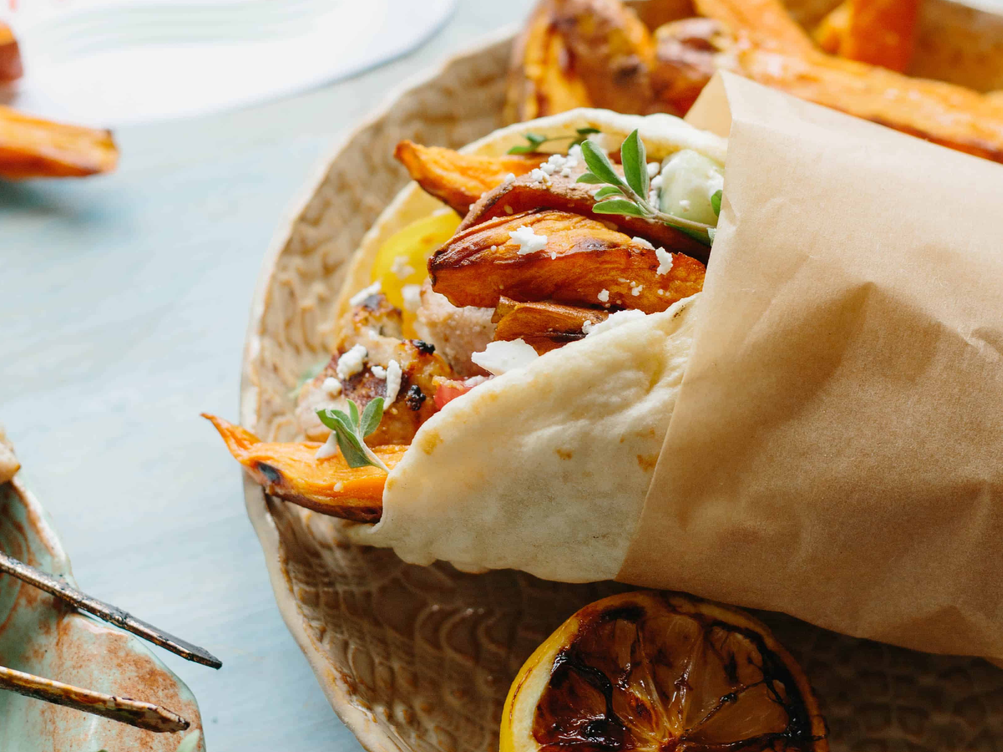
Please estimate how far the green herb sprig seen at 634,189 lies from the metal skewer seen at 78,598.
Around 130 mm
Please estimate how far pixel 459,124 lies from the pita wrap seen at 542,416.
Around 122 mm
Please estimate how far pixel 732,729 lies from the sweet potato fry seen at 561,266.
Around 91 mm
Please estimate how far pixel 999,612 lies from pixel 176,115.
Around 248 mm
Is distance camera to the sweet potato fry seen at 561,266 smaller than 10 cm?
No
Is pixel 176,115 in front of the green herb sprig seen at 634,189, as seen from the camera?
No
